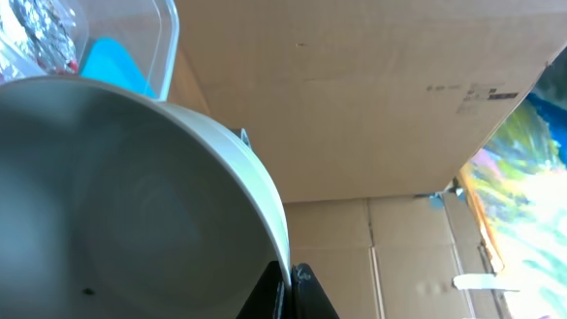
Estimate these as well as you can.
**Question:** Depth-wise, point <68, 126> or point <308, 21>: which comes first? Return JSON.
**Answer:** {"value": "point <68, 126>"}

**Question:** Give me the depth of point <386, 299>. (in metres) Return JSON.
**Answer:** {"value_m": 1.114}

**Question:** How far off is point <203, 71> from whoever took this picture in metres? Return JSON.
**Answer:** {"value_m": 0.662}

